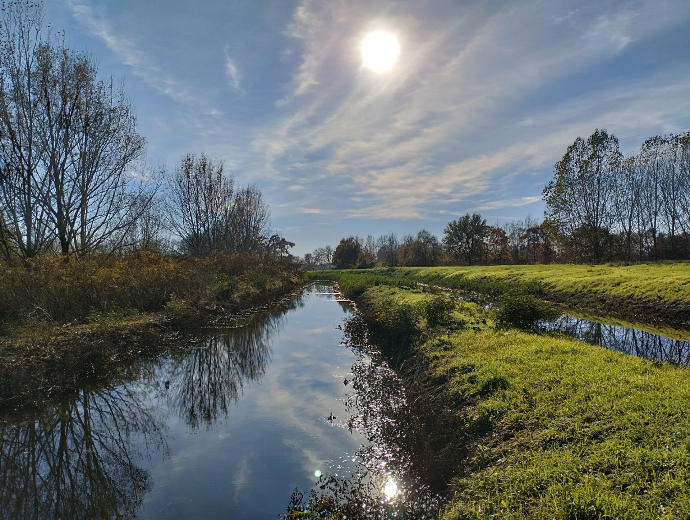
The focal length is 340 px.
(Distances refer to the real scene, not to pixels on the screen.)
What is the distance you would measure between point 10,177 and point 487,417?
53.9ft

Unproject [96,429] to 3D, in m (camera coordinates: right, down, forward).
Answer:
(-4.63, 3.16, 6.43)

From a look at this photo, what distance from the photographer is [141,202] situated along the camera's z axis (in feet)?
54.3

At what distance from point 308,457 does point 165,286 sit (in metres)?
12.4

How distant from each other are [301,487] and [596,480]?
3388 mm

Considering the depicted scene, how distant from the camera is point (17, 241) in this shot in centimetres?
1268

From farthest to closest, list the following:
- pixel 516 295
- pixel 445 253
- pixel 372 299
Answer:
pixel 445 253 → pixel 372 299 → pixel 516 295

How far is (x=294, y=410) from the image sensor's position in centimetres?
717

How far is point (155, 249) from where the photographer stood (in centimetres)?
2150

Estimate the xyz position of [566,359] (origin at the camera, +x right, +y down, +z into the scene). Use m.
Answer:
(3.98, 1.79, 6.20)

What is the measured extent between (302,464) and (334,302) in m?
22.0

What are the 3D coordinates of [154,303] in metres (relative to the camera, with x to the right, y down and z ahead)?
(-8.15, 1.85, 14.72)

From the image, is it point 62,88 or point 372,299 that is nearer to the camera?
point 62,88

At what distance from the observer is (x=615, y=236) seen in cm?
3719

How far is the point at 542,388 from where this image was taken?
5.12 meters

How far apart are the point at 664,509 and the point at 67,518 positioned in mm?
6046

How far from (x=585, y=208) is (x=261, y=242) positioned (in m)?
36.4

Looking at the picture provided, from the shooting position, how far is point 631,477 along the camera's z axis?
3051mm

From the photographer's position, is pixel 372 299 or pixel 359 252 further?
pixel 359 252

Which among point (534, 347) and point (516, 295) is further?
point (516, 295)

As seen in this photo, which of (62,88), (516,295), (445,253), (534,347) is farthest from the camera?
(445,253)

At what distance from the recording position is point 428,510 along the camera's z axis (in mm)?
3963

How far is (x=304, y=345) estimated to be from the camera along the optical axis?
519 inches
